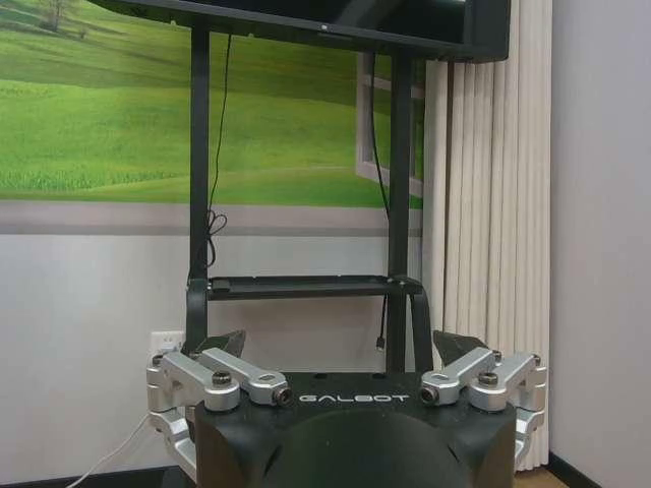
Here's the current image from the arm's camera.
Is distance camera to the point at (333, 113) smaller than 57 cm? no
